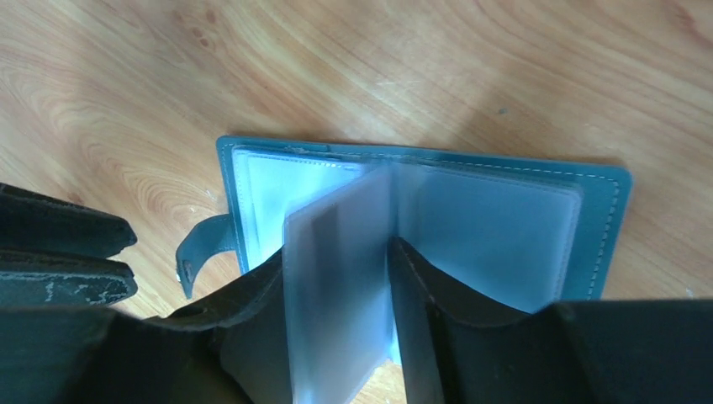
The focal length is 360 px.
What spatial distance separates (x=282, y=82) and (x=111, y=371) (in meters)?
0.131

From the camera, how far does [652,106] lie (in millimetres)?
101

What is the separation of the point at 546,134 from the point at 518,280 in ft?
0.176

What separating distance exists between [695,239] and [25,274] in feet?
0.616

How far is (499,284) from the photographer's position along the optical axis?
0.136 metres

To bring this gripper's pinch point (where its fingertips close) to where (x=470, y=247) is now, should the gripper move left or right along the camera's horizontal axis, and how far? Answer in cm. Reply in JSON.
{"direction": "right", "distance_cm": 5.0}

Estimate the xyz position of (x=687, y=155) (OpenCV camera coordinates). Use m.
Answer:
(0.095, -0.013, 0.102)

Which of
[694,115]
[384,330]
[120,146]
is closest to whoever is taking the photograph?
[694,115]

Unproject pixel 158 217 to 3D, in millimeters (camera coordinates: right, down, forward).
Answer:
(-115, 10, 213)

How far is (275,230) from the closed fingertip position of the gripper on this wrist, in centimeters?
3.9

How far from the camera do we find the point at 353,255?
128 mm

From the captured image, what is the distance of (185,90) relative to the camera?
0.556 ft

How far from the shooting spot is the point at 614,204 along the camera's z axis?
11.2cm

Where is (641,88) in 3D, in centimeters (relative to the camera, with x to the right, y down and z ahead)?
(8.1, -3.1, 10.0)

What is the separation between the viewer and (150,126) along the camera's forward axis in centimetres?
18.8

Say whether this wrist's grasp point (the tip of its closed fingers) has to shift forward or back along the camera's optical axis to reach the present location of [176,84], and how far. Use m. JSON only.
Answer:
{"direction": "forward", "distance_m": 0.021}

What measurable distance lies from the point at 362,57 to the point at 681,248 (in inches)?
4.71

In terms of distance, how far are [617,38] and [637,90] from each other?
16mm

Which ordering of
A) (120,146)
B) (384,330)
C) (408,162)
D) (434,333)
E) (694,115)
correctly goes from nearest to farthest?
(434,333) → (694,115) → (408,162) → (384,330) → (120,146)

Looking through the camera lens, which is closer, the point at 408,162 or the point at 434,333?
the point at 434,333

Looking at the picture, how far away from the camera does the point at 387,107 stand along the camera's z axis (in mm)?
132

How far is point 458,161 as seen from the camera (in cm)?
12.9

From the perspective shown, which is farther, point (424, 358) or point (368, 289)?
point (368, 289)

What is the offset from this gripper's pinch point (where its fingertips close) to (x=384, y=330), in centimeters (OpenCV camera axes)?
(2.0, 3.9, 0.9)

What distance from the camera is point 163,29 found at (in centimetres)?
16.2

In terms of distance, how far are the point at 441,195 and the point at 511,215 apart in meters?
0.025

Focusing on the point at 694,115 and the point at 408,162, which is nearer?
the point at 694,115
